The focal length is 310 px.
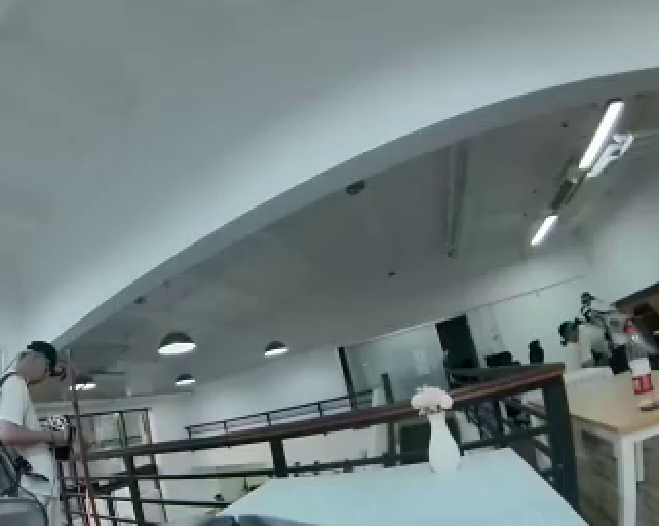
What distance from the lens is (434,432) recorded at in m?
0.949

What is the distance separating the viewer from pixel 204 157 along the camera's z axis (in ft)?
6.598

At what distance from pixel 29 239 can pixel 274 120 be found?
3291 mm

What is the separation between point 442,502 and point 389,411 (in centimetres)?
58.0

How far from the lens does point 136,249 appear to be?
79.19 inches

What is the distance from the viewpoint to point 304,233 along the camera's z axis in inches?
189.50

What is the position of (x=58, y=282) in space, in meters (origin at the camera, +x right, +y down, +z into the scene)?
(-2.653, 0.012, 2.395)

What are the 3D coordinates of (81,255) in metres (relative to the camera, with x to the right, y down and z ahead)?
(-2.216, -0.213, 2.324)

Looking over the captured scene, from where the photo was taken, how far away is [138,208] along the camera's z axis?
2129 mm

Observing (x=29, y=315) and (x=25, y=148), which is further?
(x=29, y=315)

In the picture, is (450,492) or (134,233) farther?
(134,233)

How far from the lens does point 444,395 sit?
3.098ft

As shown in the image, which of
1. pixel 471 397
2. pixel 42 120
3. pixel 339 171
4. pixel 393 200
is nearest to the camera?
pixel 471 397

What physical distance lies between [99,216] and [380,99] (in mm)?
2375

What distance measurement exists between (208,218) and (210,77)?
48.84 inches

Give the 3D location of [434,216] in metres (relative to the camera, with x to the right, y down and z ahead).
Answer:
(1.675, -0.770, 5.300)

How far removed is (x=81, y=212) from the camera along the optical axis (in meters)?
2.514

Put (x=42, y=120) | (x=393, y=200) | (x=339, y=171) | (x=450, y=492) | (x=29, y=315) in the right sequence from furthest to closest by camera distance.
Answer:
(x=393, y=200), (x=29, y=315), (x=42, y=120), (x=339, y=171), (x=450, y=492)

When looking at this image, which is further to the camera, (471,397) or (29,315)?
(29,315)

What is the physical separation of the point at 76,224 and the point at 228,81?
1.959m

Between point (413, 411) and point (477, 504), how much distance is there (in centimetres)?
59.7

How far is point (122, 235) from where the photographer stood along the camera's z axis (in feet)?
6.952

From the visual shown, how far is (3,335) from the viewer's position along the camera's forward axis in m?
2.290
